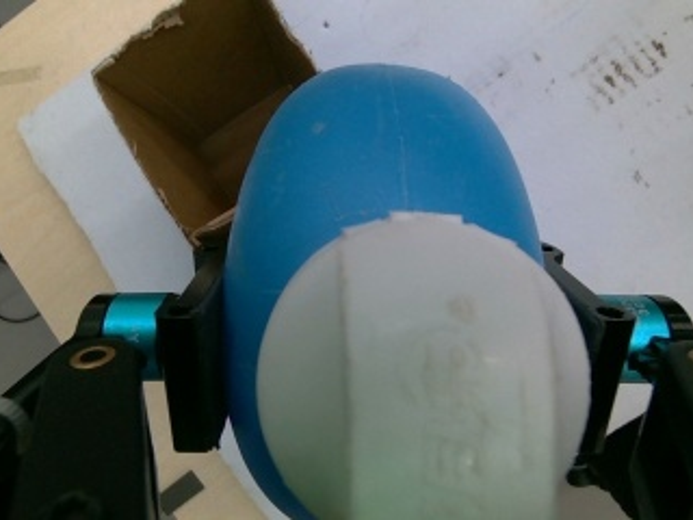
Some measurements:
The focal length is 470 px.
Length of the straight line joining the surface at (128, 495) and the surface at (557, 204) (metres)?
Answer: Straight line: 0.385 metres.
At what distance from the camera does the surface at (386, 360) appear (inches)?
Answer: Close to 2.2 inches.
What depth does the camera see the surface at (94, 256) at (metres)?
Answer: Its depth is about 0.389 metres.
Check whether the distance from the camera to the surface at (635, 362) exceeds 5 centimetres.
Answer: Yes
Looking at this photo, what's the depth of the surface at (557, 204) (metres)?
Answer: I'd say 0.377 metres.
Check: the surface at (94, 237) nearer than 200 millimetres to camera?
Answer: No
